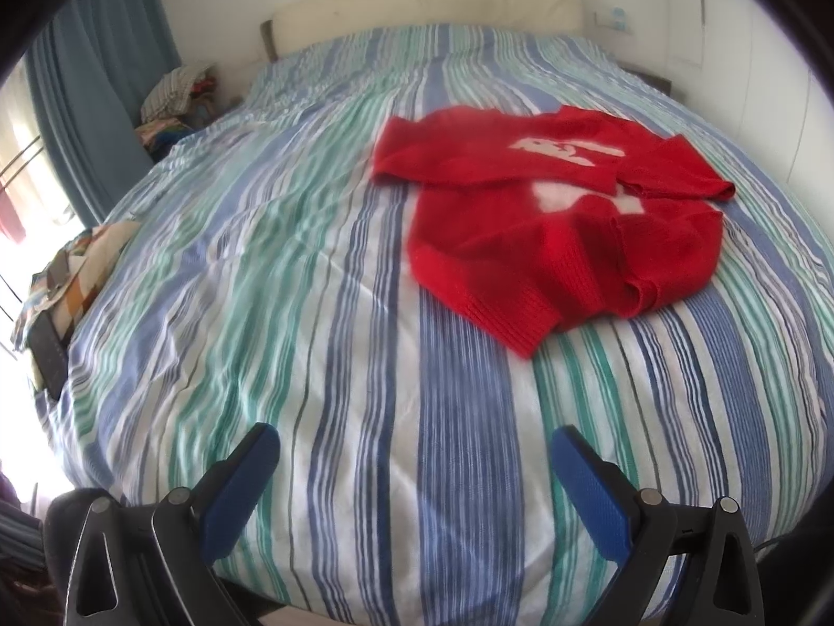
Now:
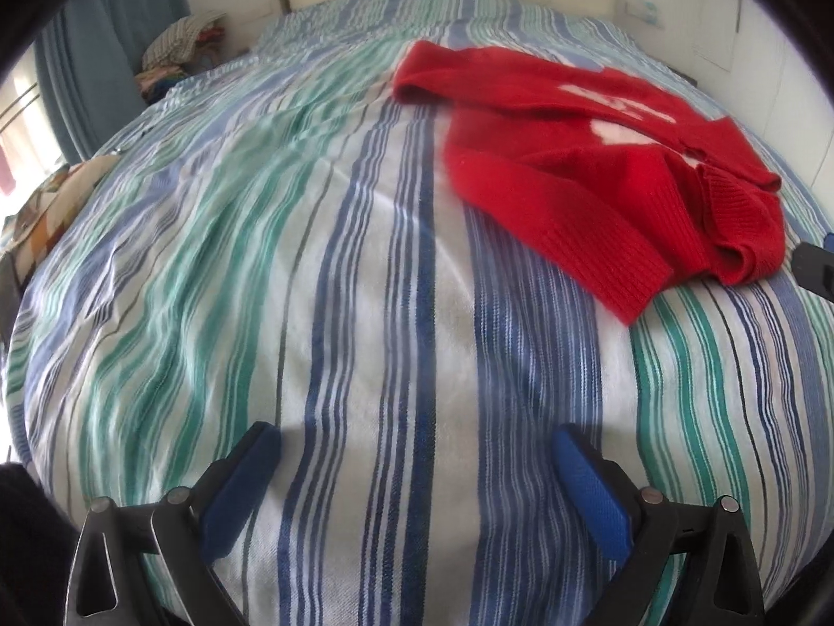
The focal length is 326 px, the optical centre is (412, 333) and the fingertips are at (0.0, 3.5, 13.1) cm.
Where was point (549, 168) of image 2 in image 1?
[479, 252]
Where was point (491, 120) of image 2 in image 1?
[448, 200]
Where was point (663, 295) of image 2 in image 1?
[566, 334]
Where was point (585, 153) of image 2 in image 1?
[507, 234]
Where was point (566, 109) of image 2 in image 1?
[510, 179]
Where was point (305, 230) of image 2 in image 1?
[316, 315]
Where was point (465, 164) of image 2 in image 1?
[418, 260]
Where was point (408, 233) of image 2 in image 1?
[381, 318]
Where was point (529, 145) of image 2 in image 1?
[474, 225]
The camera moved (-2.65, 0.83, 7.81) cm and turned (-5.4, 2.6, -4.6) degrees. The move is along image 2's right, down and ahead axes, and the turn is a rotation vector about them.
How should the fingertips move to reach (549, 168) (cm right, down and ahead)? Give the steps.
Match in image 1: (479, 252)
Lens distortion: too large to triangulate
Estimated depth ~ 13.7 cm
Right of the camera ~ 6.8 cm
Down from the camera ~ -8.2 cm
Offset = (right, down, depth) - fingertips = (6.8, -8.2, 13.7) - (0.0, 3.5, 13.1) = (6.8, -11.7, 0.6) cm
Is that point where the fingertips would close? no
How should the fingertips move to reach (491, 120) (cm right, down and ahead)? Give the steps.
Match in image 1: (448, 200)
Lens distortion: too large to triangulate
Estimated depth ~ 19.7 cm
Right of the camera ~ 5.8 cm
Down from the camera ~ -15.6 cm
Offset = (right, down, depth) - fingertips = (5.8, -15.6, 19.7) - (0.0, 3.5, 13.1) = (5.8, -19.1, 6.6) cm
Is that point where the fingertips would close? no
